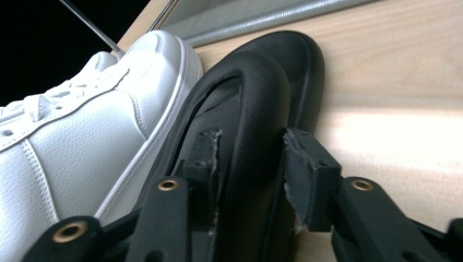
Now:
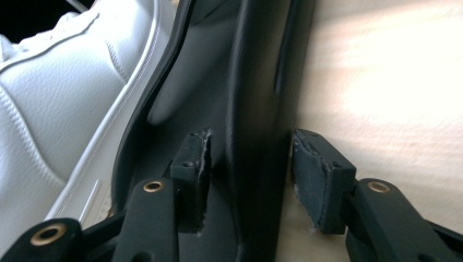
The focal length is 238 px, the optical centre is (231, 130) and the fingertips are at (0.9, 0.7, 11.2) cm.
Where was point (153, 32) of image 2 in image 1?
[177, 88]
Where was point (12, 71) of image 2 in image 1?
[44, 131]
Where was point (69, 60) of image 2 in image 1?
[96, 118]
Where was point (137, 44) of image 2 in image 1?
[161, 101]
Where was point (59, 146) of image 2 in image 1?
[76, 206]
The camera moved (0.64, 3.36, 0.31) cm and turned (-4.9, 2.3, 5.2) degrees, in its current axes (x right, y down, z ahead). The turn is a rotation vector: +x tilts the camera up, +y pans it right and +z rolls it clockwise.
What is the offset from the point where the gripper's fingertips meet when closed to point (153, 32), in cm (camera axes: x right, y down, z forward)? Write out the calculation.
Same point in image 1: (177, 88)
Lens distortion: small
Without the rotation = (177, 88) rotated by (4.9, -2.3, -5.2) degrees = (161, 72)
Shift in y = 72 - 32 = 40 px
Pixels from centre = 72 - 130 = -58 px
Depth = (focal length * move down - pixels from centre * move ahead) / shift = (238 * 3.36 - (-58) * 0.31) / 40 = (799.68 - (-17.98)) / 40 = 817.66 / 40 = 20.4 cm
Right of the camera = (x - centre x) * depth / focal length = (153 - 231) * 20.4 / 238 = -6.7 cm
Down from the camera = (y - centre y) * depth / focal length = (32 - 130) * 20.4 / 238 = -8.4 cm
Offset = (right, down, depth) - fingertips = (-6.7, -8.4, 20.4) - (0.9, 0.7, 11.2) = (-7.6, -9.1, 9.2) cm
Between the fingers? no
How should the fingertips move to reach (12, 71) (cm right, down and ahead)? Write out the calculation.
Same point in image 1: (44, 131)
Lens distortion: small
Without the rotation = (44, 131) rotated by (4.9, -2.3, -5.2) degrees = (28, 128)
Shift in y = 128 - 71 = 57 px
Pixels from centre = 128 - 130 = -2 px
Depth = (focal length * move down - pixels from centre * move ahead) / shift = (238 * 3.36 - (-2) * 0.31) / 57 = (799.68 - (-0.62)) / 57 = 800.3 / 57 = 14.0 cm
Right of the camera = (x - centre x) * depth / focal length = (12 - 231) * 14.0 / 238 = -12.9 cm
Down from the camera = (y - centre y) * depth / focal length = (71 - 130) * 14.0 / 238 = -3.5 cm
Offset = (right, down, depth) - fingertips = (-12.9, -3.5, 14.0) - (0.9, 0.7, 11.2) = (-13.8, -4.2, 2.8) cm
Between the fingers? no
